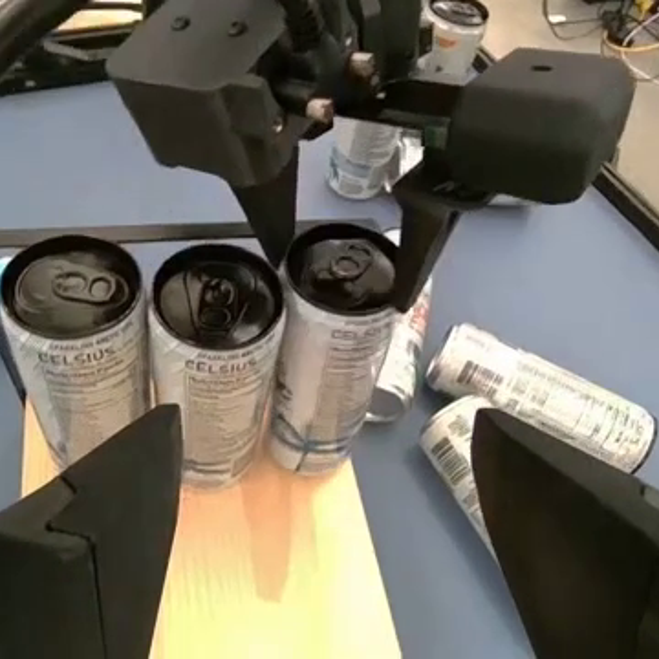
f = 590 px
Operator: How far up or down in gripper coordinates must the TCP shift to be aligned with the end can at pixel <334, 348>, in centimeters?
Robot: The gripper should go 4.1 centimeters down.
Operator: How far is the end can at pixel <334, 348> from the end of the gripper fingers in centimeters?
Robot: Distance is 14.6 centimeters.
